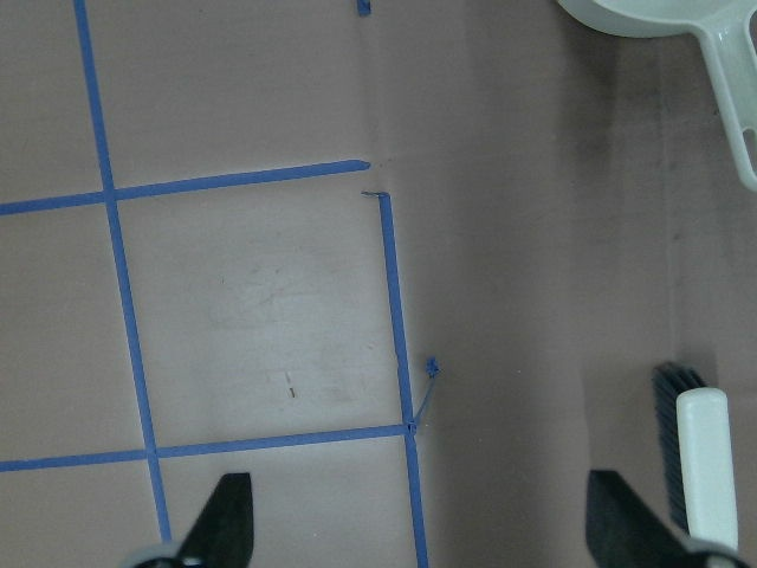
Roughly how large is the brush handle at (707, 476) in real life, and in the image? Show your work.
Physical span: about 12.7 cm
Endpoints: (700, 388), (713, 541)
Apparent span = sqrt((713 - 700)^2 + (541 - 388)^2) = 154 px
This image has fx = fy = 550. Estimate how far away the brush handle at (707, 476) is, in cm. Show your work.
Depth = focal length * physical span / apparent span = 550 * 12.7 / 154 = 45.4 cm
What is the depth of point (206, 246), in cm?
48.9
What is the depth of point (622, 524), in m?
0.125
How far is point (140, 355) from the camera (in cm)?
50.2
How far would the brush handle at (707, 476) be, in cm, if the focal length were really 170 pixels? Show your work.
Depth = focal length * physical span / apparent span = 170 * 12.7 / 154 = 14.0 cm
